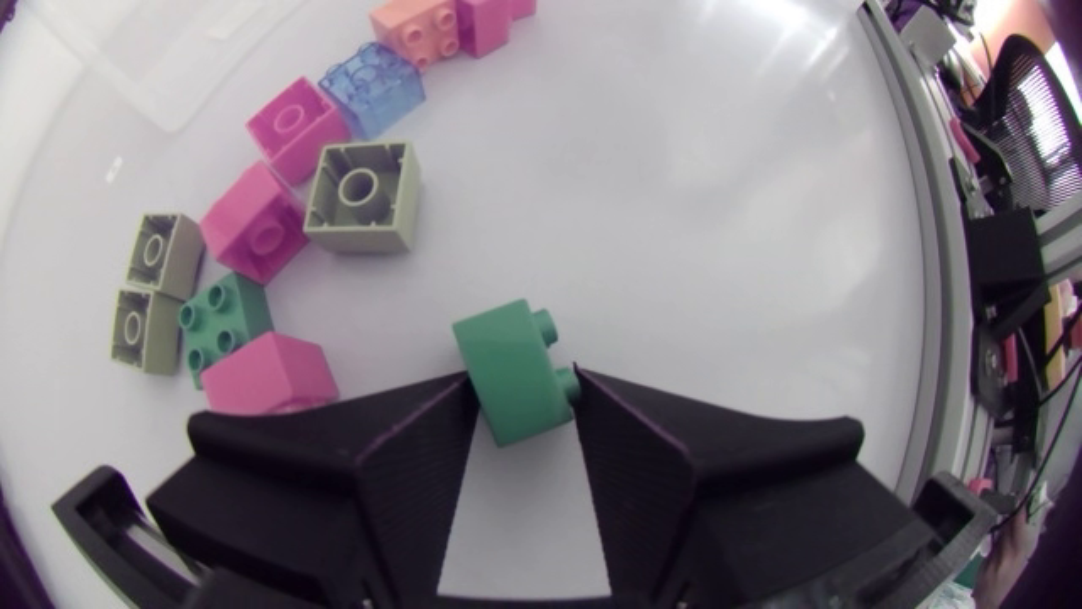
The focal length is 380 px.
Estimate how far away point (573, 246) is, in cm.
12.8
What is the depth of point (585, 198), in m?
0.133
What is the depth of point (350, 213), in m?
0.113
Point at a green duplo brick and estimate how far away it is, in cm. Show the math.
Pixel: (511, 359)
Edges: (496, 308), (543, 432)
Size in pixels = √((543 − 496)² + (432 − 308)²) = 133 px
Real size ≈ 3.1 cm
Distance from the camera = focal length × real size / size in pixels = 380 × 3.1 / 133 = 8.9 cm
